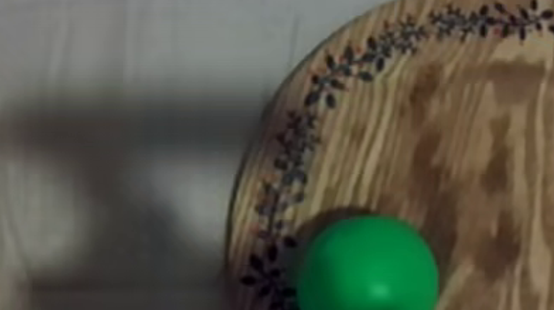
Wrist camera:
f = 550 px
Seen from the camera, which is farther off, the spot at pixel column 390, row 128 or the pear seen at column 368, row 280?

the spot at pixel column 390, row 128

